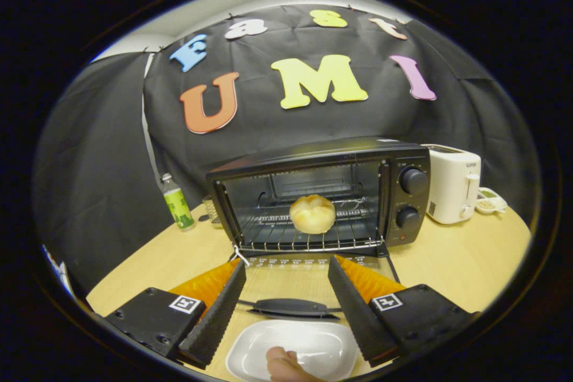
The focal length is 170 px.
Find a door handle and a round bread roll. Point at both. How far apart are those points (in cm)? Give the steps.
Door handle: at (290, 306), depth: about 15.2 cm
Round bread roll: at (312, 214), depth: about 22.3 cm
Difference in the image plane: about 11.4 cm
Depth difference = 22.3 - 15.2 = 7.1 cm
Distance = sqrt(difference in the image plane^2 + depth difference^2) = sqrt(11.4^2 + 7.1^2) = 13.4 cm
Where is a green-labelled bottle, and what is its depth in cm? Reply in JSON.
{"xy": [178, 202], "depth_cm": 43.5}
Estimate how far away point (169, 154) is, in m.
0.676
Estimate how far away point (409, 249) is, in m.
0.226
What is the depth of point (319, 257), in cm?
27.6
